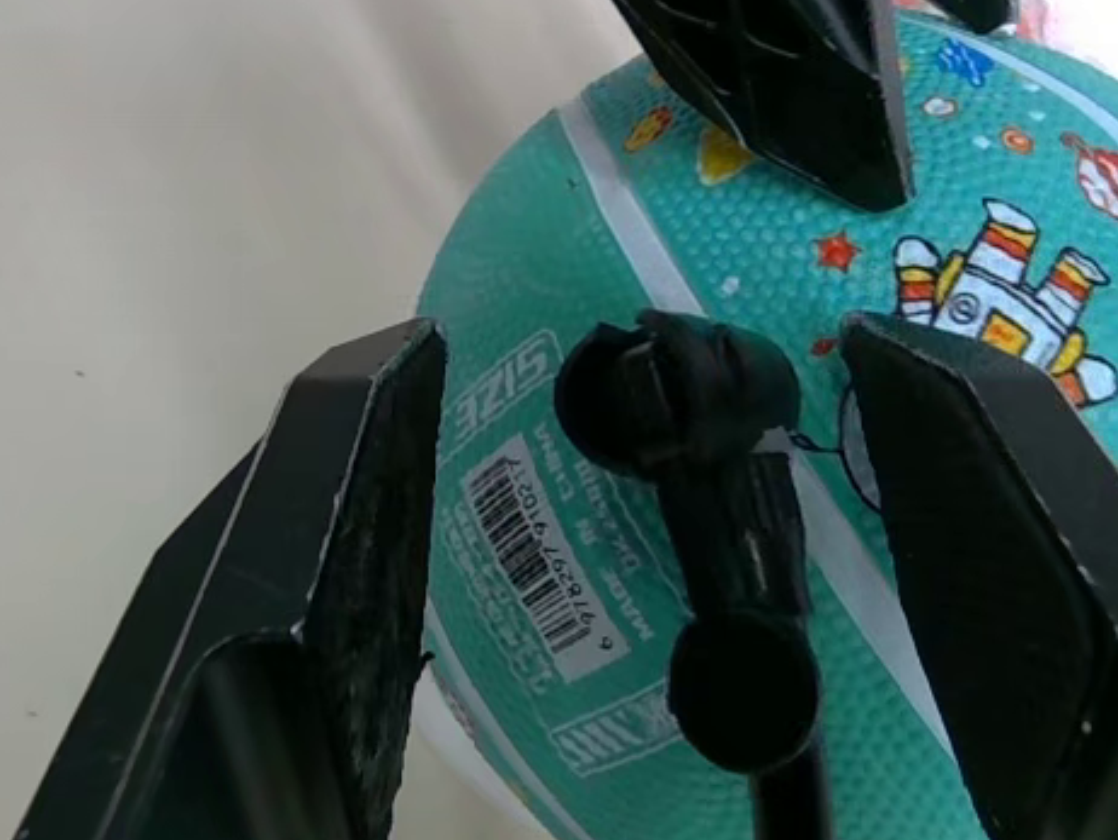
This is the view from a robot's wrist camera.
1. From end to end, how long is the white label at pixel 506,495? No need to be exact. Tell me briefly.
Roughly 3 centimetres at its longest.
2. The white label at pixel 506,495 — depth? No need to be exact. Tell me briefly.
Looks like 12 centimetres.
